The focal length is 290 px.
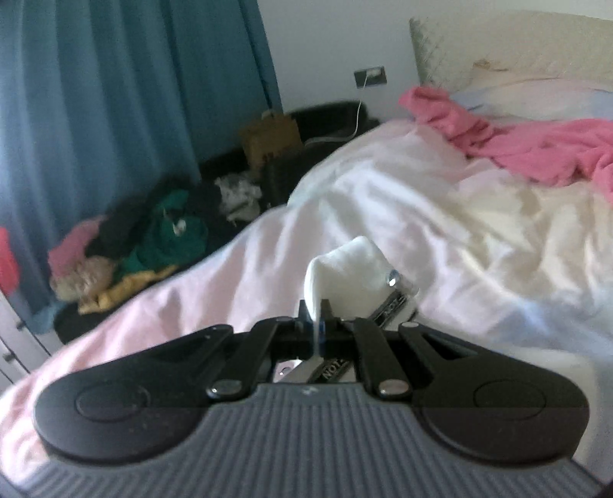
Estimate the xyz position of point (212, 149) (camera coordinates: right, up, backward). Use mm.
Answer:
(-501, 455, -1331)

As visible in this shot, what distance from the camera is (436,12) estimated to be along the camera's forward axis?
2.538 ft

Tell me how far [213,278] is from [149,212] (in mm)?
763

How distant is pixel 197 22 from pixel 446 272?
5.335ft

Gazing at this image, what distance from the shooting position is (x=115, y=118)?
95.9 centimetres

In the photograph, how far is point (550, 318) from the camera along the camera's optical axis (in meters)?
0.18

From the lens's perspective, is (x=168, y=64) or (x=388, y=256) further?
(x=168, y=64)

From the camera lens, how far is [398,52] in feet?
3.28

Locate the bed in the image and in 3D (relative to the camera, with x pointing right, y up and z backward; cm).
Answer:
(441,215), at (16.4, 3.1, -33.6)

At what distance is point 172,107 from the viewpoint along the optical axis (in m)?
1.13

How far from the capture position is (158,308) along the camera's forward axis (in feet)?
0.90

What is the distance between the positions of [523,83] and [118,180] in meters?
1.56

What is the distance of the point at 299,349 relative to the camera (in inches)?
3.63

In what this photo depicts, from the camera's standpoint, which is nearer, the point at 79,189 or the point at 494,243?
the point at 494,243

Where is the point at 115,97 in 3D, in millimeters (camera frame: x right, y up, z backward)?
(-878, 637, -930)

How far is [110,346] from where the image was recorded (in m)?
0.23

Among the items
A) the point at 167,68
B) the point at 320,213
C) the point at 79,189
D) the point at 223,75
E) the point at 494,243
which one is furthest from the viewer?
the point at 223,75

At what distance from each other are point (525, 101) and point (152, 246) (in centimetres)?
119.0
